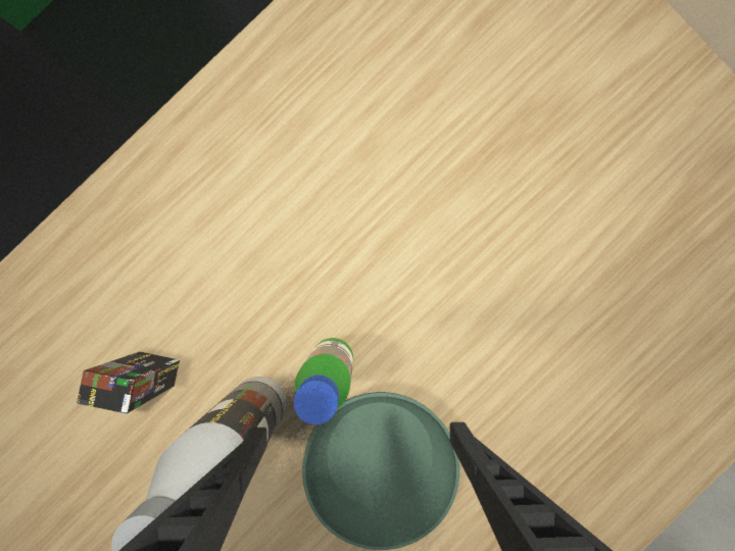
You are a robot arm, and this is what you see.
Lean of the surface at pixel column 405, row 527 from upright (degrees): 30 degrees
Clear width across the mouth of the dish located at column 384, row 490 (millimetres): 143 millimetres
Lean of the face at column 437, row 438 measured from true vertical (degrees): 39 degrees
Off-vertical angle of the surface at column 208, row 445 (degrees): 24 degrees
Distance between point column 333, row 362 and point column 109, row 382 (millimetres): 187 millimetres
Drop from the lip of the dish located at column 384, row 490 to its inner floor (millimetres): 28 millimetres
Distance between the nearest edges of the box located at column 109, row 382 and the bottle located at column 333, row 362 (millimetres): 135 millimetres
